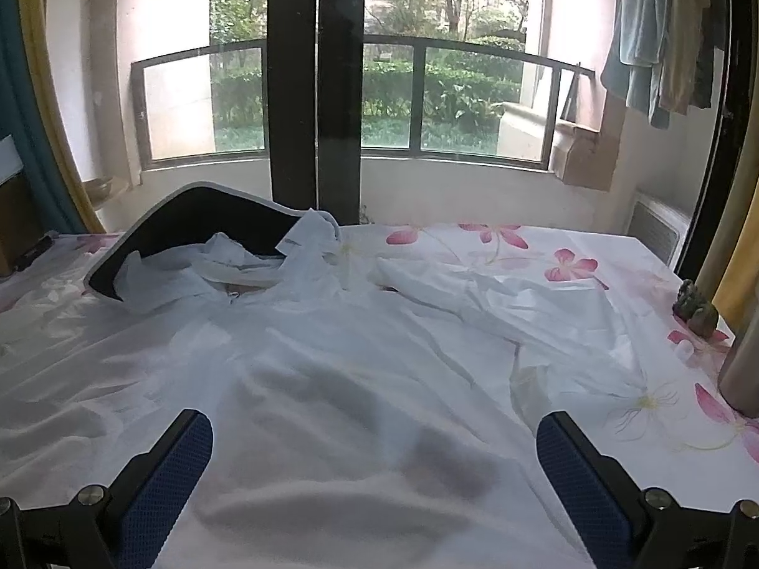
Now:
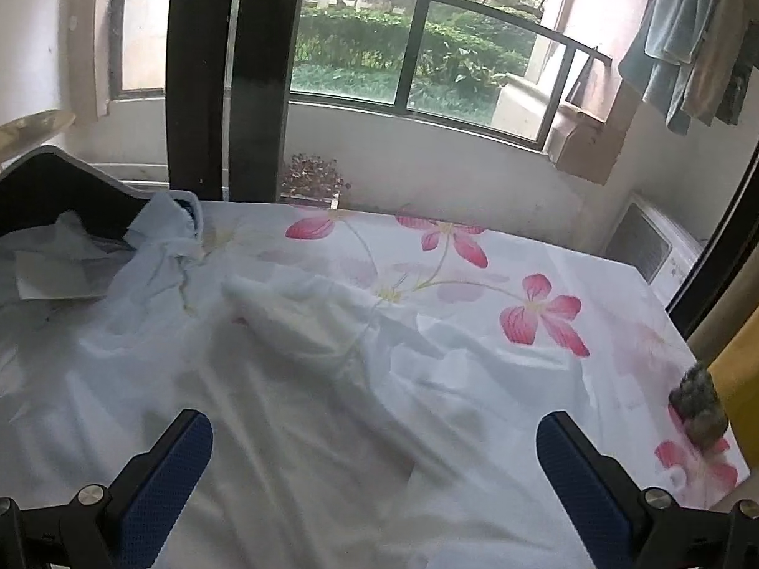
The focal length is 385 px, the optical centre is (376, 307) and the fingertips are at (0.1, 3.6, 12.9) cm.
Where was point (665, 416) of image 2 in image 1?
[671, 318]
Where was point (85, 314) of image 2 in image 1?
[263, 295]
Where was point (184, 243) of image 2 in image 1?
[332, 244]
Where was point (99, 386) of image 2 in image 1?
[301, 331]
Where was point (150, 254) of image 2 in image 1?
[305, 253]
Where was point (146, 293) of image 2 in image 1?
[311, 277]
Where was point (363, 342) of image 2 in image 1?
[469, 288]
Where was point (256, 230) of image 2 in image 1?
[364, 241]
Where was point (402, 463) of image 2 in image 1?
[514, 344]
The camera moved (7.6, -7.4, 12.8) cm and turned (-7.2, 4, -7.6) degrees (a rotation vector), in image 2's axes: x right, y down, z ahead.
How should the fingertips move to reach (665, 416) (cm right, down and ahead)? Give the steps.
Same point in image 1: (671, 318)
Lens distortion: too large to triangulate
Estimated depth ≈ 22.5 cm
Right of the camera ≈ 22.3 cm
Down from the camera ≈ 8.5 cm
From the fingertips = (right, down, depth) - fingertips = (22.3, 8.5, 22.5) - (0.1, 3.6, 12.9) = (22.2, 4.9, 9.6) cm
Would the fingertips close on that exact spot? no
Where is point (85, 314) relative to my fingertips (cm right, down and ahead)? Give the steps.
Same point in image 1: (263, 295)
Lens distortion: too large to triangulate
Estimated depth ≈ 20.3 cm
Right of the camera ≈ -19.5 cm
Down from the camera ≈ 0.5 cm
From the fingertips = (right, down, depth) - fingertips = (-19.5, 0.5, 20.3) - (0.1, 3.6, 12.9) = (-19.6, -3.1, 7.4) cm
Would the fingertips close on that exact spot? no
